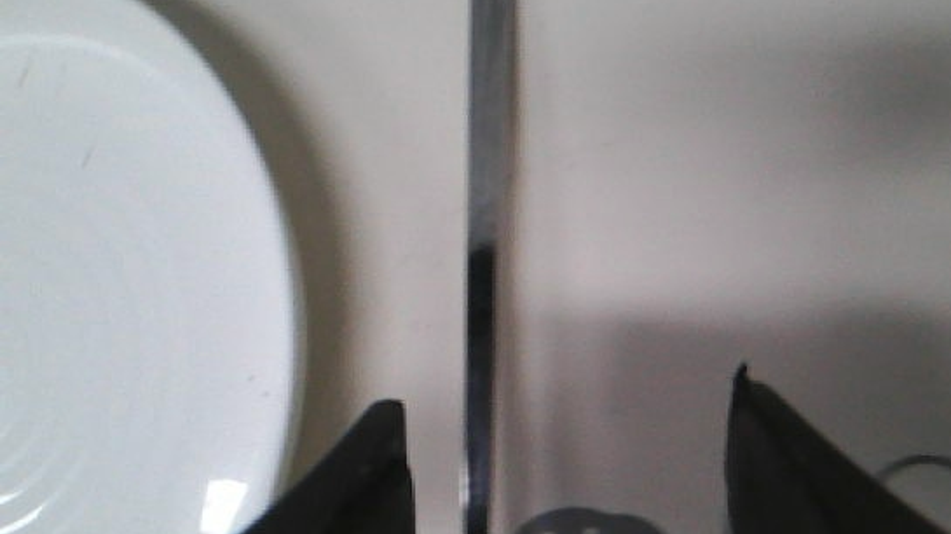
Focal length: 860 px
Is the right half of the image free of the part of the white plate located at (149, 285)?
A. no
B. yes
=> B.
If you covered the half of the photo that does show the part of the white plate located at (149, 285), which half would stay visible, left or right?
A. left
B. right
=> B.
